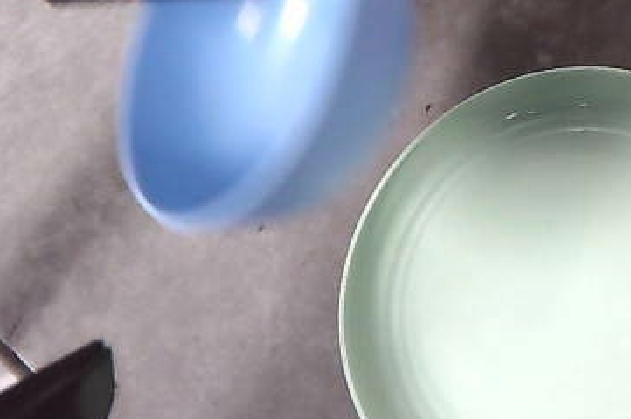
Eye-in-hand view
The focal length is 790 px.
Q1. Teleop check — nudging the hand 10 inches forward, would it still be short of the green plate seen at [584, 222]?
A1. nope

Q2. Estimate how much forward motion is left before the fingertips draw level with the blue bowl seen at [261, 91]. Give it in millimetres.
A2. 247 millimetres

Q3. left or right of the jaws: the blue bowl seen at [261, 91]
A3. left

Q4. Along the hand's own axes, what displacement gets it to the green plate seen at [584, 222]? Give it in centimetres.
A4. right 8.1 centimetres, down 7.5 centimetres, forward 21.7 centimetres

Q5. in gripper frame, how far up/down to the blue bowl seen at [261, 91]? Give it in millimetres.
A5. down 23 millimetres

